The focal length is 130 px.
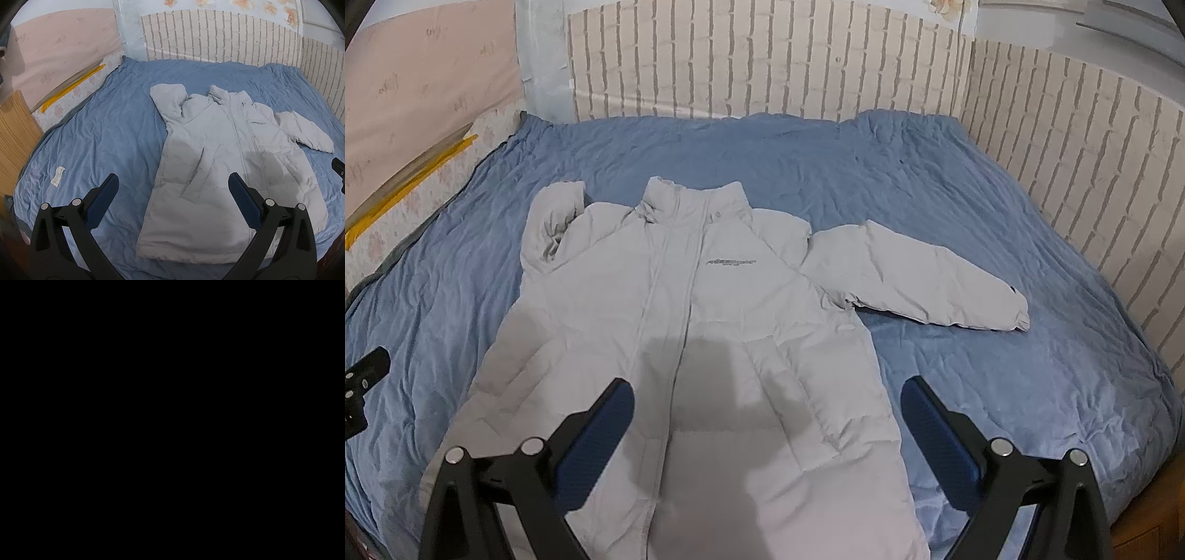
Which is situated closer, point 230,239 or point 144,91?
point 230,239

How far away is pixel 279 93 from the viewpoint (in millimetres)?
684

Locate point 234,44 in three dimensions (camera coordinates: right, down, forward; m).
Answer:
(0.613, -0.944, 0.968)

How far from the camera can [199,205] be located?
0.903ft

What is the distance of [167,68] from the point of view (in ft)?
3.418

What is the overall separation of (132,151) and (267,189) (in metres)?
0.451

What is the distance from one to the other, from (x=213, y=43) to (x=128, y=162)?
1286 mm

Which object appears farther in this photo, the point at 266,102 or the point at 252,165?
the point at 266,102

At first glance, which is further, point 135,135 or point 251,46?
point 251,46

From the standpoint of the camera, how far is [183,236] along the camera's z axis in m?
0.213

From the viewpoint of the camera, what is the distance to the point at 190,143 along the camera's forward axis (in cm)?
42.8

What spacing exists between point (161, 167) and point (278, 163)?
14.97 inches

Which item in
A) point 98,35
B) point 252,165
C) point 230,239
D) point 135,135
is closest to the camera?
point 230,239

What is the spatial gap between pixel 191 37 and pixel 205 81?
61.3 centimetres

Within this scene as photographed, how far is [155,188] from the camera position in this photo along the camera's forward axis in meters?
0.330

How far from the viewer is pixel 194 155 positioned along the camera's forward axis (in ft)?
1.294

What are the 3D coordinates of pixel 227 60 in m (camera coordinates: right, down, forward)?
(0.561, -0.819, 1.125)

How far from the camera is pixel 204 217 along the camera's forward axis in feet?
0.814

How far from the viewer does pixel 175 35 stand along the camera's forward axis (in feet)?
3.243

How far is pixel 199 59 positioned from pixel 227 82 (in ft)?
1.902

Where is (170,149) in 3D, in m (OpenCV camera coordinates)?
(-0.003, 0.025, 0.418)

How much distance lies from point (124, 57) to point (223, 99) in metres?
1.080

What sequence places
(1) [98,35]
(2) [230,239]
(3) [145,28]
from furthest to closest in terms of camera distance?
(3) [145,28], (1) [98,35], (2) [230,239]
